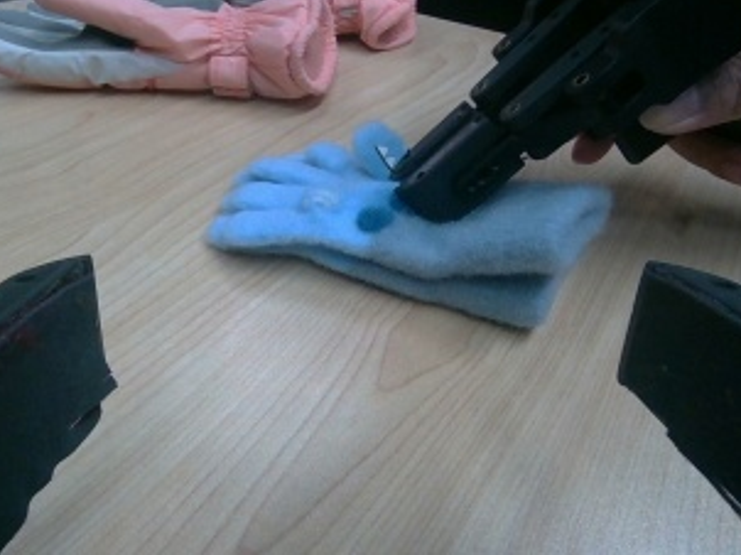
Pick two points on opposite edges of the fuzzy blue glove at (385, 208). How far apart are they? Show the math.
Physical size ≈ 12.8 cm
Edges: (247, 172), (575, 258)
Size in the image = √((575 − 247)² + (258 − 172)²) = 339 px
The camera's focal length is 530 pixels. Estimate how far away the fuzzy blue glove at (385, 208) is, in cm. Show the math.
Distance = focal length × physical size / size in the image = 530 × 12.8 / 339 = 20.0 cm
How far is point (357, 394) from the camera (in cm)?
15.5
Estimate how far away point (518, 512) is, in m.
0.130
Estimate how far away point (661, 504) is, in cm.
13.3
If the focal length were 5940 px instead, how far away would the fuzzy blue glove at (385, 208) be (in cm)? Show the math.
Distance = focal length × physical size / size in the image = 5940 × 12.8 / 339 = 224.3 cm
